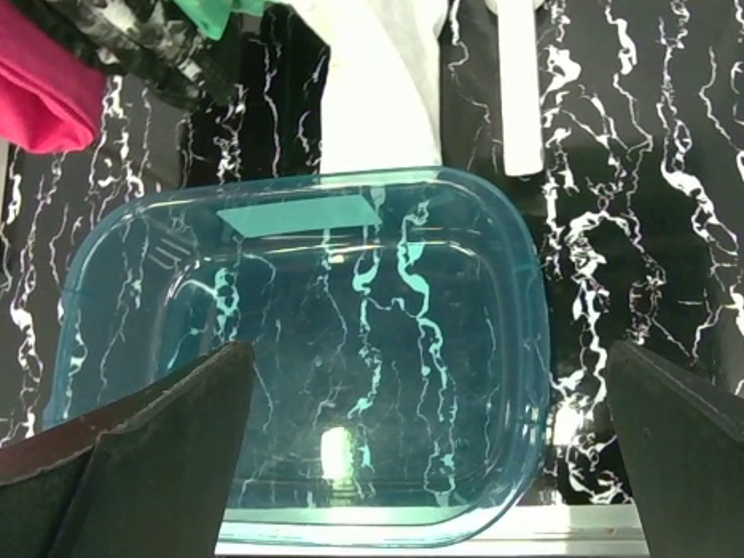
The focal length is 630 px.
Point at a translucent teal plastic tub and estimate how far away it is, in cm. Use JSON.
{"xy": [384, 295], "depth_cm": 51.0}
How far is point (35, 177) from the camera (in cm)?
62.9
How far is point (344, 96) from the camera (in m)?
0.555
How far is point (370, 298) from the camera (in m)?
0.513
